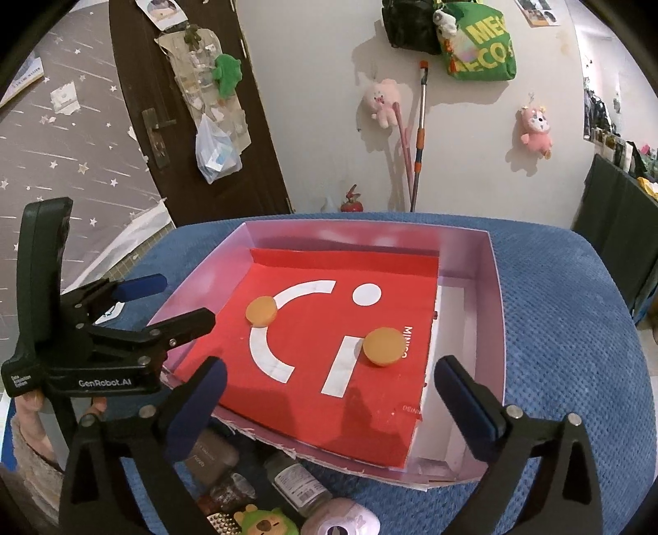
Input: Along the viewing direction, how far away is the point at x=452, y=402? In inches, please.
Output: Its depth is about 3.4 in.
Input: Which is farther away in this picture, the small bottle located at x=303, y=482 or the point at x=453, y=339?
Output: That would be the point at x=453, y=339.
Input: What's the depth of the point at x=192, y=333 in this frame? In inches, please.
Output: It's about 5.5 in away.
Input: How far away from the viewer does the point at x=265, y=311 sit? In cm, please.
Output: Depth: 27.3 cm.
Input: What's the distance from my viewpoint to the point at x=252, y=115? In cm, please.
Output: The camera is 108.9 cm from the point at x=252, y=115.
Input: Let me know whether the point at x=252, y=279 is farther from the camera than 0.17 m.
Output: Yes.
